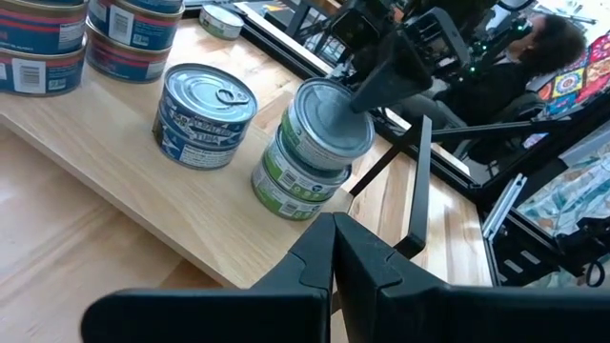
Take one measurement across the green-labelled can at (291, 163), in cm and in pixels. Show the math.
Real size ≈ 7.6 cm
Opposite edges: (266, 149), (336, 189)
Apparent size = sqrt((336 - 266)^2 + (189 - 149)^2) = 81 px
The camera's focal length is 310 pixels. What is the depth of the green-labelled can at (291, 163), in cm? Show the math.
Depth = focal length * real size / apparent size = 310 * 7.6 / 81 = 29.1 cm
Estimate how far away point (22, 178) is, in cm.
25.5
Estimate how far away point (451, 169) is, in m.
0.72
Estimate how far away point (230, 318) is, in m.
0.04
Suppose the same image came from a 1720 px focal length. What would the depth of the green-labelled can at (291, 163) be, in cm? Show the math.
Depth = focal length * real size / apparent size = 1720 * 7.6 / 81 = 161.4 cm
